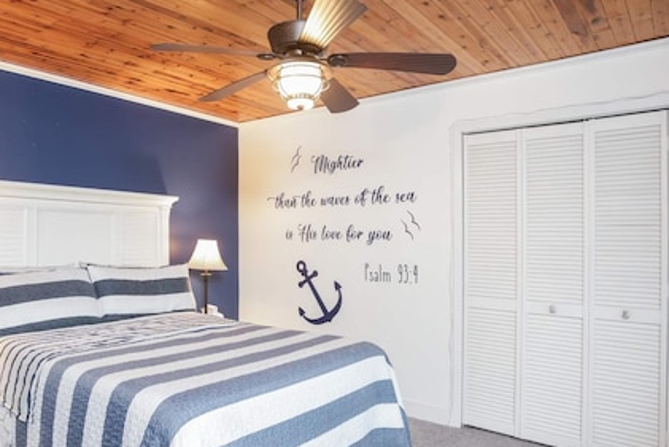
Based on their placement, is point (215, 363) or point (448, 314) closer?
point (215, 363)

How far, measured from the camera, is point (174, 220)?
419cm

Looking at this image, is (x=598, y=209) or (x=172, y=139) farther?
(x=172, y=139)

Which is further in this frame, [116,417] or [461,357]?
[461,357]

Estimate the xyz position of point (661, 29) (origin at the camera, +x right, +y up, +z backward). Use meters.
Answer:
(1.70, 1.01, -3.02)

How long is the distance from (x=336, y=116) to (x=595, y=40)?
1.84 meters

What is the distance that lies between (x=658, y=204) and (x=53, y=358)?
3296 millimetres

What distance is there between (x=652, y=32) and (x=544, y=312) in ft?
5.48

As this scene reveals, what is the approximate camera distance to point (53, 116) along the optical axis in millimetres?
3345

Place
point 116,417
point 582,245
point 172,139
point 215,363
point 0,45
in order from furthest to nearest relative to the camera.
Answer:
point 172,139, point 582,245, point 0,45, point 215,363, point 116,417

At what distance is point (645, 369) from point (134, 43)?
3.49 metres

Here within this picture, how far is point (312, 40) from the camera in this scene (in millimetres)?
2016

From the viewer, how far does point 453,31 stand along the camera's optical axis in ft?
9.54

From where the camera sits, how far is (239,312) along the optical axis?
4763 mm

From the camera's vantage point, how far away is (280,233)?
4.54 metres

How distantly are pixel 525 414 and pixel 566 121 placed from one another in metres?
1.88

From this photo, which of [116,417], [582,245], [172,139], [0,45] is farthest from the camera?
[172,139]

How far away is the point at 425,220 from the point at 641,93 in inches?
56.4

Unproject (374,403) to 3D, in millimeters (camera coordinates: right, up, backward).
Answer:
(192, -912, -2549)

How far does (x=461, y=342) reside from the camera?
3.64m

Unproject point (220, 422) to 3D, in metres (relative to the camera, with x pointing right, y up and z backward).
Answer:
(-0.41, -0.71, -1.72)

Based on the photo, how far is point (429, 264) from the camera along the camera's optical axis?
378 centimetres

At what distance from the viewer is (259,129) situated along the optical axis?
4.73m
